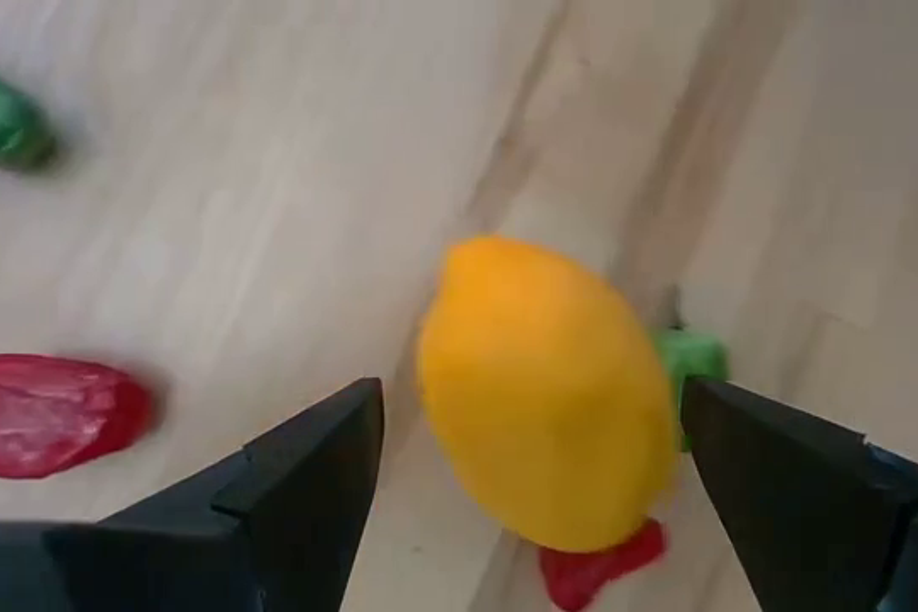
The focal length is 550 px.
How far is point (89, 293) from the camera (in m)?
0.145
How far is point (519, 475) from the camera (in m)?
0.121
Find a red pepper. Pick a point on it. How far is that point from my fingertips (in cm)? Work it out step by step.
Where the fingertips would meet: pixel (530, 408), depth: about 11.0 cm
Red pepper: pixel (50, 410), depth: about 12.5 cm
Ahead = object depth - fingertip depth = 12.5 - 11.0 = 1.5 cm
Right of the fingertips: about -10.9 cm
Down from the fingertips: about 0.3 cm
Total distance = sqrt(ahead^2 + right^2 + down^2) = sqrt(1.5^2 + (-10.9)^2 + 0.3^2) = 11.0 cm
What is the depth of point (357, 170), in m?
0.158
